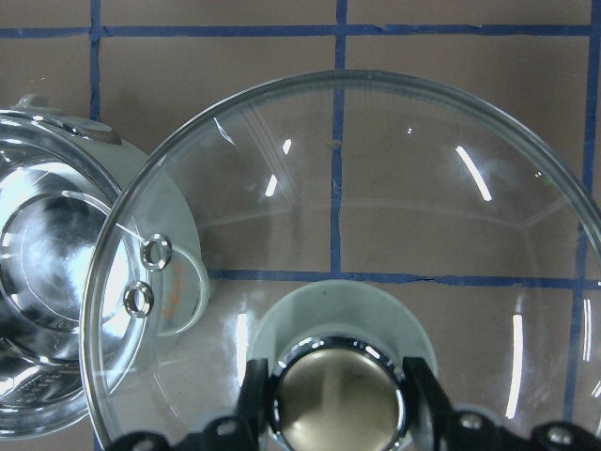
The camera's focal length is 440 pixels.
Query: If you measured from the camera, would the spot at pixel [419, 93] or the spot at pixel [23, 22] be closer? Reply in plain English.
Result: The spot at pixel [419, 93] is in front.
Query: How far are the spot at pixel [177, 185] and the spot at pixel [419, 93] from each other? Reply in plain English.
Result: Close to 123 millimeters.
Query: The spot at pixel [177, 185] and the spot at pixel [68, 78]: which of them is farther from the lens? Reply in plain English.
Result: It's the spot at pixel [68, 78].
Query: How far apart, point to point, are the spot at pixel [23, 327] and the spot at pixel [287, 264]? Reply in plain English.
Result: roughly 253 millimeters
